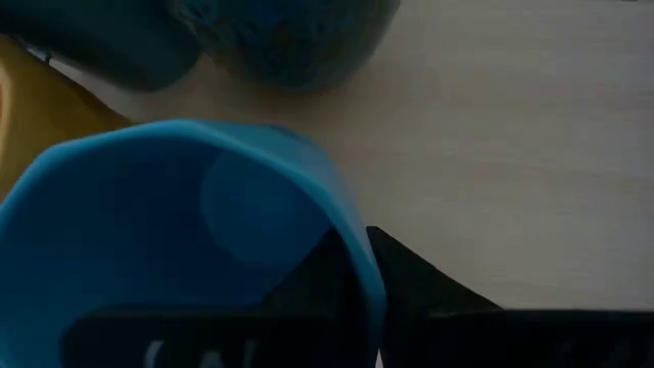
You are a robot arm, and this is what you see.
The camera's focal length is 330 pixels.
Depth estimate for the surface at (101,146), please.
Answer:
I'd estimate 0.070 m.
Which one is farther, camera-wise: the surface at (496,65) or the surface at (34,187)?
Answer:
The surface at (496,65) lies farther out.
dist the surface at (34,187) to the surface at (415,175)?
Answer:
Just about 0.161 m.
Which one is closer up, the surface at (571,305) or the surface at (25,33)?
Answer:
Closer: the surface at (25,33)
What distance is the surface at (504,60) from the camera at?
Answer:
0.191 m.
Please report the distance between the lens and the surface at (415,175).
Answer:
Maybe 0.186 m.
